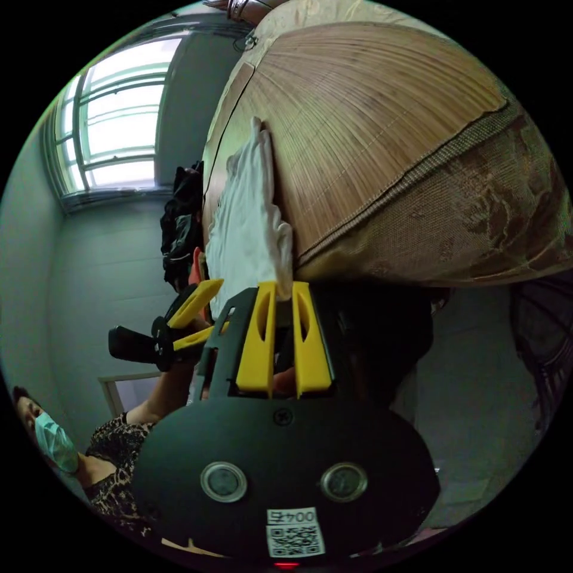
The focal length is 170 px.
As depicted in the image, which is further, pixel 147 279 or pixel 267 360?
pixel 147 279

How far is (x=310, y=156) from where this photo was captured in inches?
5.24

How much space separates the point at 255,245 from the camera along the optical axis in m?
0.237

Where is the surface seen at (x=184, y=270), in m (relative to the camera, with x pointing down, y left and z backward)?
(-0.159, 0.802, -1.132)

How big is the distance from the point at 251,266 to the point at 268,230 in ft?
0.283

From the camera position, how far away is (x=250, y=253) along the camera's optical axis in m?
0.255

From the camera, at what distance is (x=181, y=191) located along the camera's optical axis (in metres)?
0.985

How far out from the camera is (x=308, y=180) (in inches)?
5.62

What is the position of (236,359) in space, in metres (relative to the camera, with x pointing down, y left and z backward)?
(0.030, 0.023, -0.067)

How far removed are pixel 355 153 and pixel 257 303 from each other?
128mm

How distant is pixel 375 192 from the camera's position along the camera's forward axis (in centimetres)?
8.8

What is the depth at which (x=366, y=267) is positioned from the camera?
13.4 cm

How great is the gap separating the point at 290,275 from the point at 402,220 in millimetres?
116

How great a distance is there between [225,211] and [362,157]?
40.1 centimetres

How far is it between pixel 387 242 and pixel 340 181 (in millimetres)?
59

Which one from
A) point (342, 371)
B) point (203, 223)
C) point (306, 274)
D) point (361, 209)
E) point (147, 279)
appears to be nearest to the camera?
point (342, 371)

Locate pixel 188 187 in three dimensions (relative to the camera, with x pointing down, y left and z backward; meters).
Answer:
(-0.779, 0.757, -0.986)

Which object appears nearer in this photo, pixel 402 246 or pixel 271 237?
pixel 402 246

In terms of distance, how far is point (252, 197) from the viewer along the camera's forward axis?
0.235 meters

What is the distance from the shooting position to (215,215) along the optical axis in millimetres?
537

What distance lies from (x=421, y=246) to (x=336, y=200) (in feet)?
0.241

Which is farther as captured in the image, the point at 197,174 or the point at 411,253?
the point at 197,174

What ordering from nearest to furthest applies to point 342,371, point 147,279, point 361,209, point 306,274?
point 342,371 → point 361,209 → point 306,274 → point 147,279
